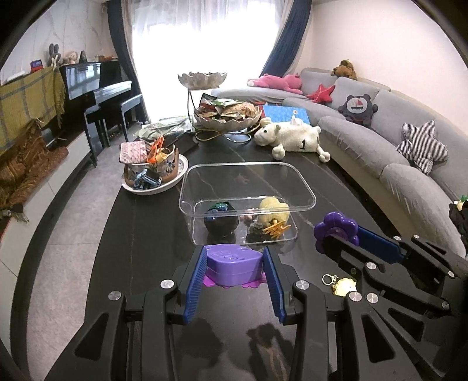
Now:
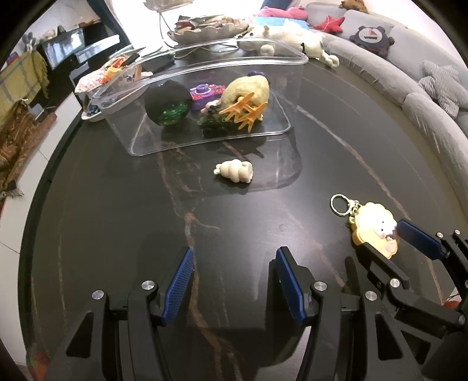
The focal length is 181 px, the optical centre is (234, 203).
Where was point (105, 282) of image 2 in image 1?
[194, 330]
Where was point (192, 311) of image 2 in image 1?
[256, 337]
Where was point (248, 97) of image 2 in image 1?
[281, 223]
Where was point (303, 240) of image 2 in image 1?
hidden
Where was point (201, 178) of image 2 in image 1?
hidden
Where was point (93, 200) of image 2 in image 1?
[168, 274]
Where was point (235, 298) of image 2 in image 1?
[277, 328]
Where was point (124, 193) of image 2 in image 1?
hidden
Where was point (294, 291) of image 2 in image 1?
on the gripper
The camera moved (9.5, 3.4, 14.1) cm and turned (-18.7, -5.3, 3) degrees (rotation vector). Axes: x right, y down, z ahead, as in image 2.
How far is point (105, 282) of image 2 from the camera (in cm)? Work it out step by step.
Same point in image 1: (194, 330)
Lens distortion: too large to triangulate
Depth: about 13.0 cm
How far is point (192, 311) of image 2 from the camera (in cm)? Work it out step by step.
Same point in image 1: (256, 337)
Lens distortion: too large to triangulate
Depth: about 11.8 cm
